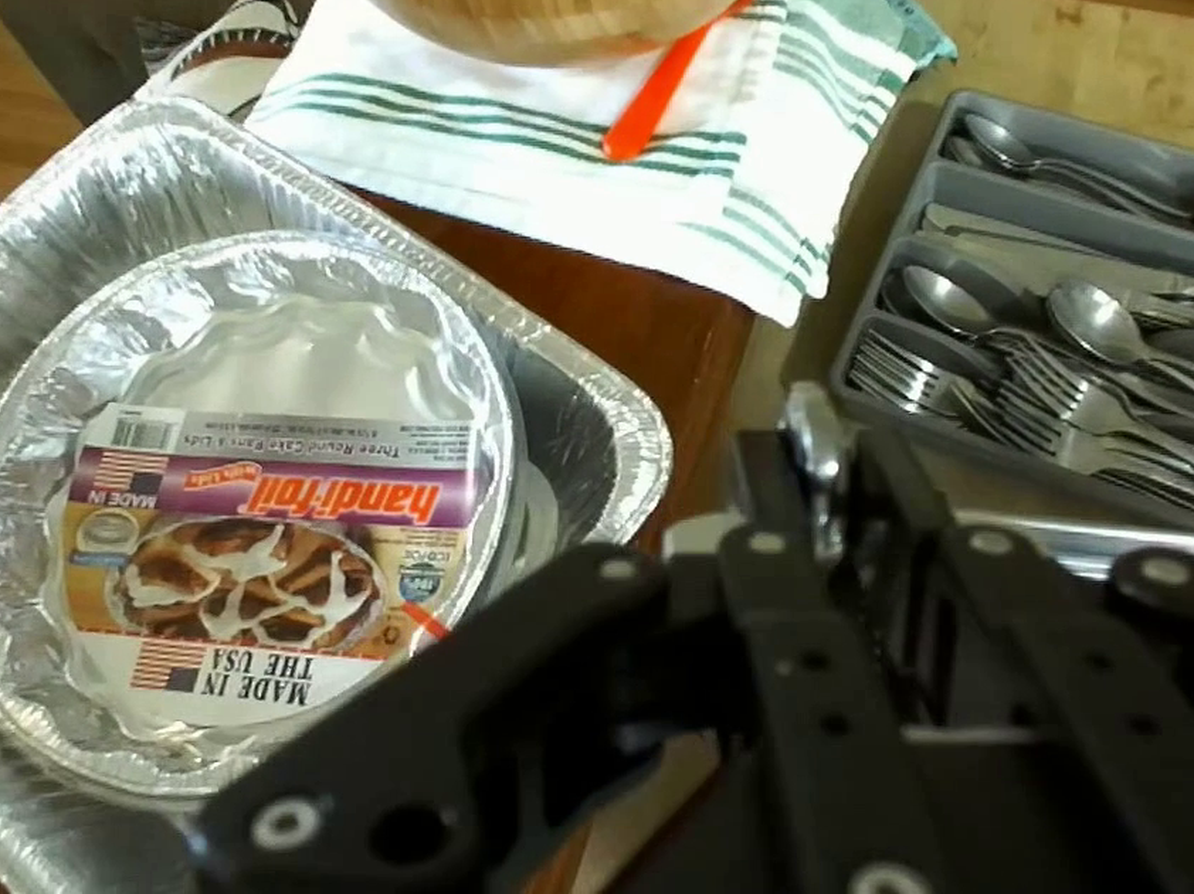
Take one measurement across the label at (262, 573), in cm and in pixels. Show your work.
Actual size ≈ 12.9 cm
Opposite edges: (254, 723), (271, 415)
Apparent size = √((271 - 254)² + (723 - 415)²) = 308 px
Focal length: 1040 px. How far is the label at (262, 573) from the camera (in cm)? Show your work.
Distance from the camera = focal length × actual size / apparent size = 1040 × 12.9 / 308 = 43.6 cm
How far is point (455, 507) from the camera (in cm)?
41.4
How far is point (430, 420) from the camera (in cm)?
43.5
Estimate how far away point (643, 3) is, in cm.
45.3
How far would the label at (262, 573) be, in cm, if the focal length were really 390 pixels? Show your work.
Distance from the camera = focal length × actual size / apparent size = 390 × 12.9 / 308 = 16.3 cm
